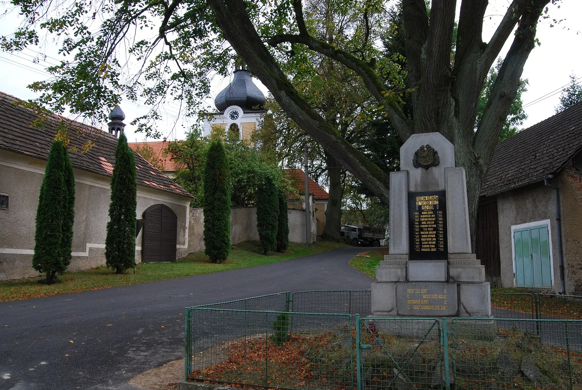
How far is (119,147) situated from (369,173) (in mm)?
11913

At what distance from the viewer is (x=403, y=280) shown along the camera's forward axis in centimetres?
740

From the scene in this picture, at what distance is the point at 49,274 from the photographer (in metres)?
14.4

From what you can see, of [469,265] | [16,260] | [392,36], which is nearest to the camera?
[469,265]

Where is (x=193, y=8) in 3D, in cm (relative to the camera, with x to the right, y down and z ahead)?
(-212, -405, 1092)

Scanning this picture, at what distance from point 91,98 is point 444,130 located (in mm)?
6781

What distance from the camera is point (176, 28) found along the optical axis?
11.1 meters

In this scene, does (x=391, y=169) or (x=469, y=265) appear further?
(x=391, y=169)

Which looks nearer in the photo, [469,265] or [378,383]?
[378,383]

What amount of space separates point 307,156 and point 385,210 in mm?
6419

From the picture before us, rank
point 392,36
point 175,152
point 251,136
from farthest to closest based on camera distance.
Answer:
point 251,136 > point 175,152 > point 392,36

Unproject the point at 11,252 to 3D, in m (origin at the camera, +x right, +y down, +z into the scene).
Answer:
(-8.21, 1.67, 15.06)

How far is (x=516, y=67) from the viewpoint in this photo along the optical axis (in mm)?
8103

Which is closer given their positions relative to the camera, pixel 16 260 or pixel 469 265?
pixel 469 265

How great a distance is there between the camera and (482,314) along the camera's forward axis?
6954 millimetres

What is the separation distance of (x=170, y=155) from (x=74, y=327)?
30699 mm

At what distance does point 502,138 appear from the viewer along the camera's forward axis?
31.4m

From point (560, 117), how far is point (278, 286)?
11.8 m

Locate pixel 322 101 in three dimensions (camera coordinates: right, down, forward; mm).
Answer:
(2007, -5951, 32145)

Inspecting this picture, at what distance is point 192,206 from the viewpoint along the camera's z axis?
31.0m

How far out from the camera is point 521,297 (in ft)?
34.8

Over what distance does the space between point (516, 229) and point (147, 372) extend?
511 inches

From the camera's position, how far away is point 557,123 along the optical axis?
17636 mm
